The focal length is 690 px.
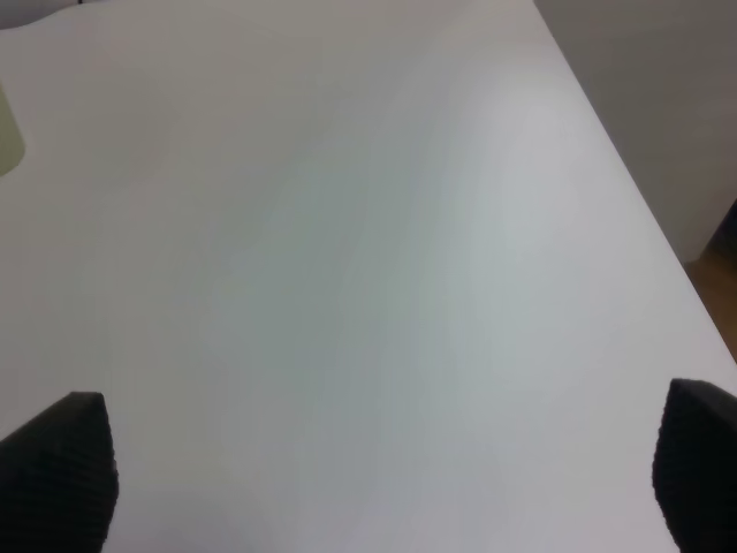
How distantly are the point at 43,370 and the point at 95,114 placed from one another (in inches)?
8.64

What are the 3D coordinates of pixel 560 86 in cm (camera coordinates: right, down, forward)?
(14.7, -14.7, 53.0)

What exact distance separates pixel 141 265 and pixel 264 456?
5.92 inches

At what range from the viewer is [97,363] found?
0.38 meters

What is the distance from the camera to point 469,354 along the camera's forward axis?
37.9cm

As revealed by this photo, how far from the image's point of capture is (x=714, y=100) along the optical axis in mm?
890

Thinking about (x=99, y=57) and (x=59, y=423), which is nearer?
(x=59, y=423)

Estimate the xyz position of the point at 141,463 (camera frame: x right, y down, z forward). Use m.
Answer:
(-0.110, 0.089, 0.341)

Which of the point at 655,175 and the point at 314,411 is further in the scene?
the point at 655,175

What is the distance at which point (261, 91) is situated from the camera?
53.0 centimetres

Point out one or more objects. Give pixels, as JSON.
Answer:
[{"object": "pale green cup", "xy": [9, 131]}]

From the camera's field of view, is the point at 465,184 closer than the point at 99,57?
Yes

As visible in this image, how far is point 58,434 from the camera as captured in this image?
99 millimetres

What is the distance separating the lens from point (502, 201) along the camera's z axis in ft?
1.49

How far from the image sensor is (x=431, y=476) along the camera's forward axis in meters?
0.34

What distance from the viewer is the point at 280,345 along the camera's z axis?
0.38 metres

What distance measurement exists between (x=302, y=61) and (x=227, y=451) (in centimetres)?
33.2

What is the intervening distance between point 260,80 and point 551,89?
0.22 metres
